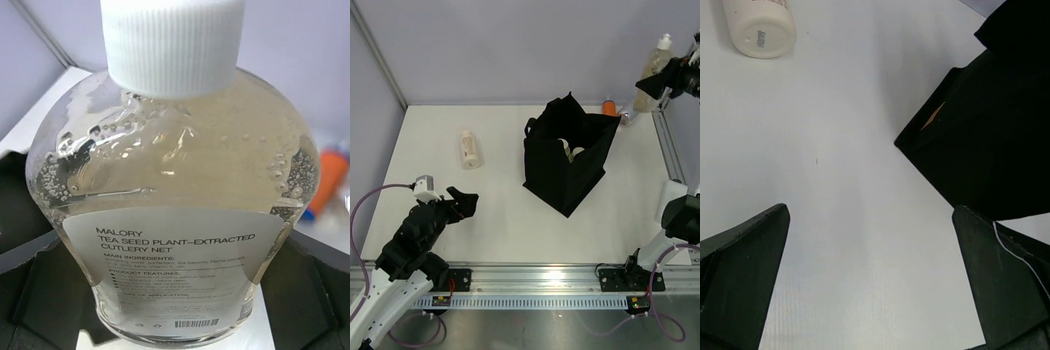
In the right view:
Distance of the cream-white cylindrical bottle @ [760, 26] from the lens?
Roughly 28.7 centimeters.

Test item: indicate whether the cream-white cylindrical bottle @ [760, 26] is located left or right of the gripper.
It's left for the cream-white cylindrical bottle @ [760, 26].

